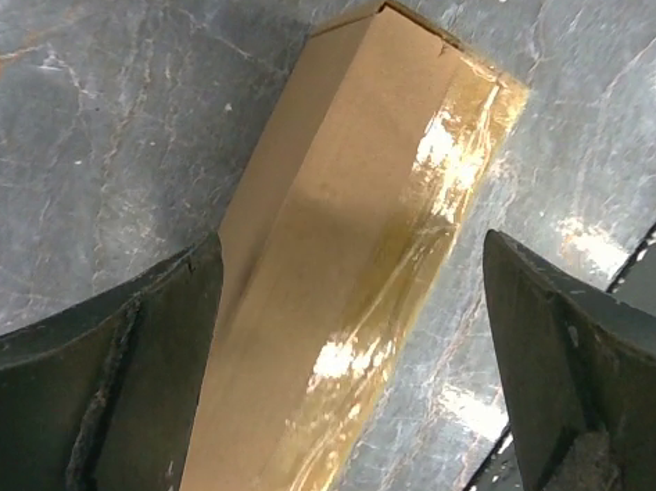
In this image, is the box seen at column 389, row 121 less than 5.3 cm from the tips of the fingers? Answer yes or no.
yes

